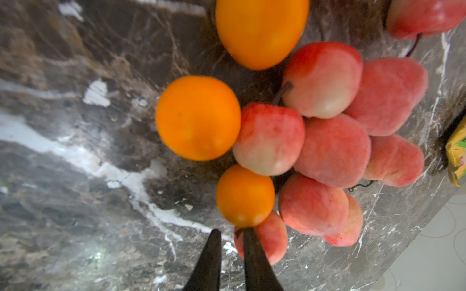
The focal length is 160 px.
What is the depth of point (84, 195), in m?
0.076
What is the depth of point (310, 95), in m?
0.072
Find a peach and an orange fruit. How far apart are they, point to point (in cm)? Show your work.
Peach: pixel (313, 204), depth ≈ 9.7 cm
Orange fruit: pixel (245, 189), depth ≈ 8.1 cm
Offset in the image plane ≈ 4.4 cm
Depth offset = 9.7 − 8.1 = 1.6 cm
Straight-line distance = √(offset in the image plane² + depth offset²) = √(4.4² + 1.6²) = 4.7 cm
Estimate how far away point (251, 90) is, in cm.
9.0
